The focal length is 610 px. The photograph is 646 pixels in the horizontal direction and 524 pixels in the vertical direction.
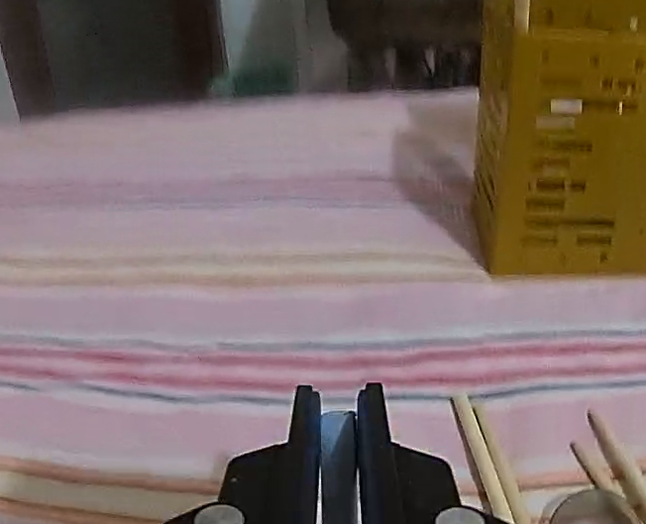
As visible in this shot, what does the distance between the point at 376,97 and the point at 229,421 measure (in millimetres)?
313

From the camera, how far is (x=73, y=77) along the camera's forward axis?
5.238 ft

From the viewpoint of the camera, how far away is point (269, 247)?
0.327m

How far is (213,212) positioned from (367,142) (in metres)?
0.123

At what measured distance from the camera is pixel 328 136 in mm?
425

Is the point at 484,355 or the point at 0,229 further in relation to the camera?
the point at 0,229

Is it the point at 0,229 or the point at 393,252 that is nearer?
the point at 393,252

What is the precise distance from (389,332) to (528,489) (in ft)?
0.320

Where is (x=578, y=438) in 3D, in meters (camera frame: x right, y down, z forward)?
(0.100, 0.070, 0.220)

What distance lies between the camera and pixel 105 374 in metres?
0.258

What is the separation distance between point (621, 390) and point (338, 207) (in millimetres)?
188

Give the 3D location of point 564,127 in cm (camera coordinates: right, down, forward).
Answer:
(10.8, -6.0, 25.5)

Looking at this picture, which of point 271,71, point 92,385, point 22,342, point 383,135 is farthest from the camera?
point 271,71

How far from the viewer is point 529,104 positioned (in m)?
0.251

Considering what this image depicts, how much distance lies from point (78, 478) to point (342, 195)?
0.222m

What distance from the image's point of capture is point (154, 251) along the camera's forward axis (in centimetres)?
32.6

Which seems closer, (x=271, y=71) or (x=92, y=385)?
(x=92, y=385)

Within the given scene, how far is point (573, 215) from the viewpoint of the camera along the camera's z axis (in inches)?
11.05

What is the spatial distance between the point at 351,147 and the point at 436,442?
236mm

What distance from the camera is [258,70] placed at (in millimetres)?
1536

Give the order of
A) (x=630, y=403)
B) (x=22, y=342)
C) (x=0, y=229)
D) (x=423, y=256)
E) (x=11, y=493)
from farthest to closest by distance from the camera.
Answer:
(x=0, y=229) > (x=423, y=256) > (x=22, y=342) > (x=630, y=403) > (x=11, y=493)

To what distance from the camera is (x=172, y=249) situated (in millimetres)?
328

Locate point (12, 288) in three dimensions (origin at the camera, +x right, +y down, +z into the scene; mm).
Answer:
(-169, 15, 304)
